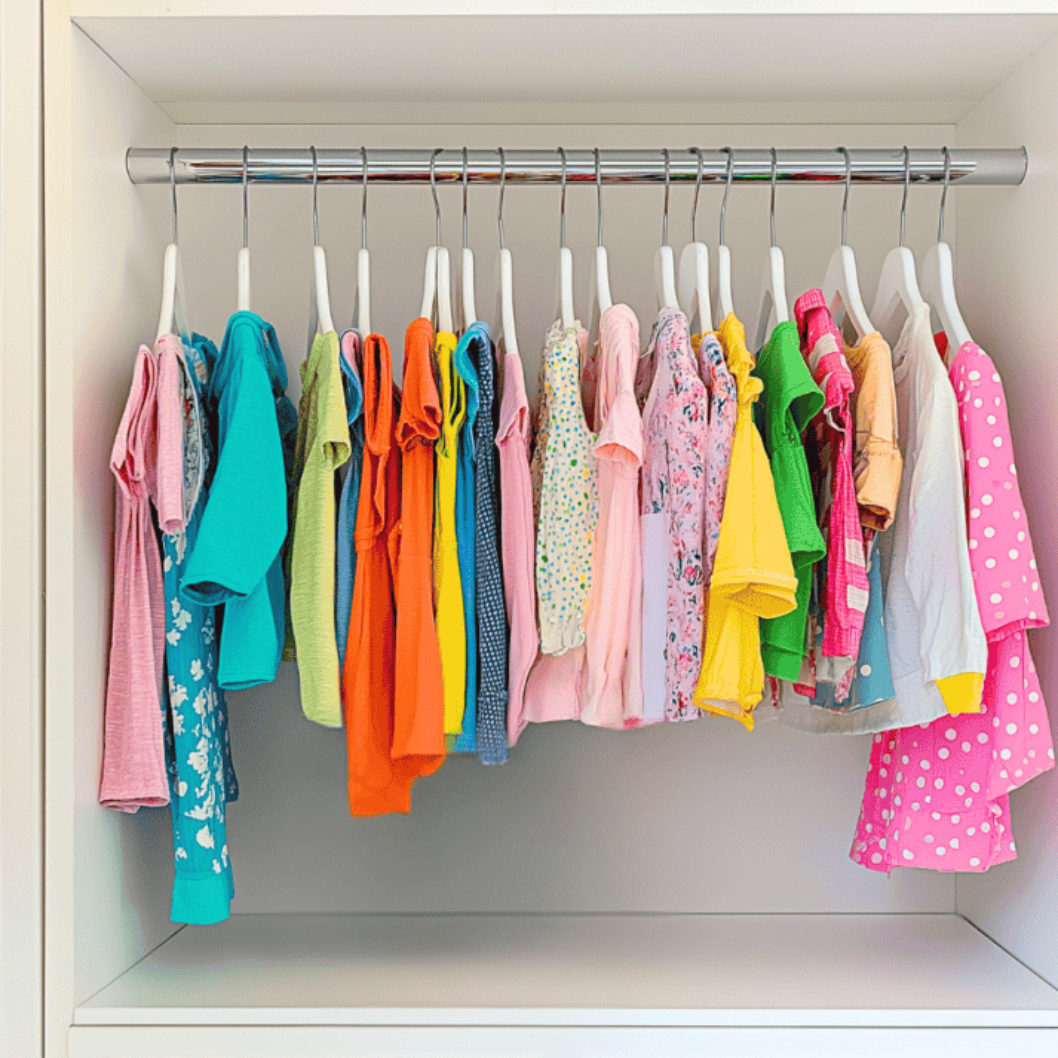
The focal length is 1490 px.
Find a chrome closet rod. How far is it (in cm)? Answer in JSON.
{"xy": [576, 165], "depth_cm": 143.1}
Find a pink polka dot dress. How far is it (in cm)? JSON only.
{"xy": [1009, 729], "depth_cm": 133.7}
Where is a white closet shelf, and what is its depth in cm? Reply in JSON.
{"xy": [583, 968], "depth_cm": 145.0}
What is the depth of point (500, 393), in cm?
140.5
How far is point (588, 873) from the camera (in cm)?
168.6
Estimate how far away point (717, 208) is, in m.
1.686
